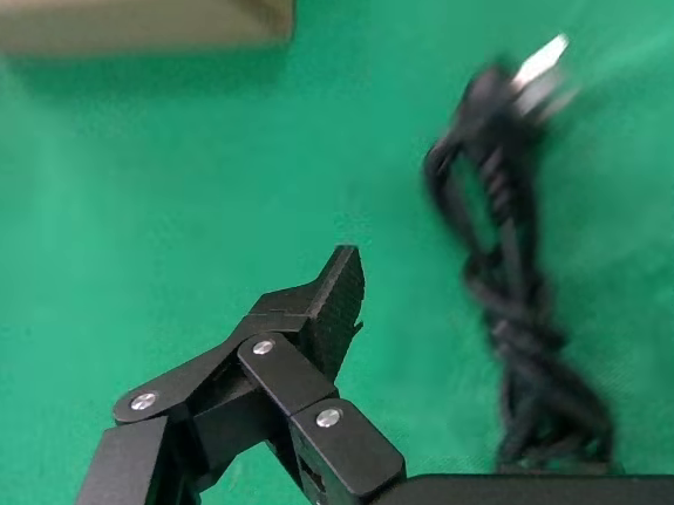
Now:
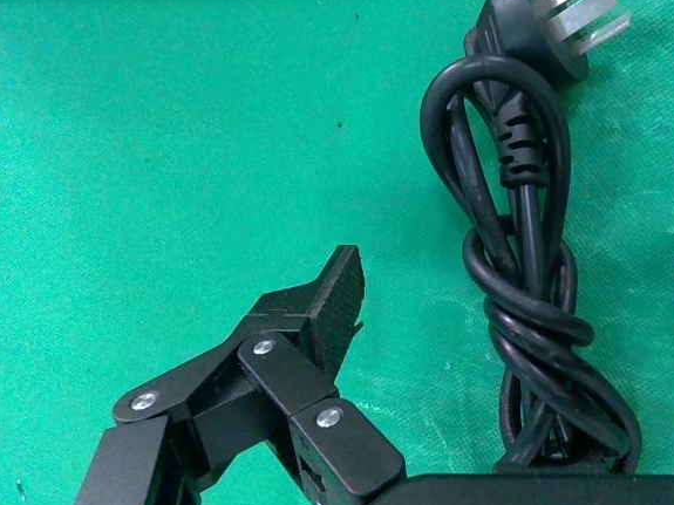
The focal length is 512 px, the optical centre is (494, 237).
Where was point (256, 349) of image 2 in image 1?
on the gripper
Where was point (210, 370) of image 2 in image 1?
on the gripper
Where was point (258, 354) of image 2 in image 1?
on the gripper
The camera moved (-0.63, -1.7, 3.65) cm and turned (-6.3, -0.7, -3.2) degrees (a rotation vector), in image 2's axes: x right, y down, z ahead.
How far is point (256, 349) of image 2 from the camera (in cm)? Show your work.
Match in image 1: it moves with the camera, so can't triangulate
Depth by eye ≈ 10.3 cm
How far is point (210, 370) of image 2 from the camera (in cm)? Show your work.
Match in image 1: it moves with the camera, so can't triangulate
Depth by eye ≈ 10.0 cm
